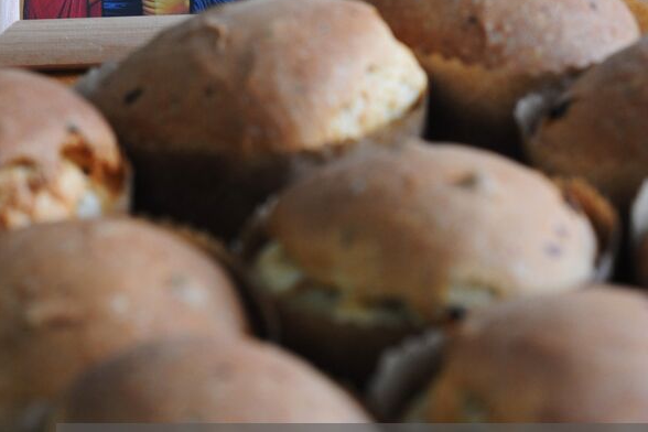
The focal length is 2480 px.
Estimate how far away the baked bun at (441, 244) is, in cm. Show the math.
Edges: (257, 306), (552, 182)
Physical size ≈ 10.9 cm
Apparent size = √((552 - 257)² + (306 - 182)²) = 320 px
Depth = focal length · physical size / apparent size = 2480 · 10.9 / 320 = 84.5 cm
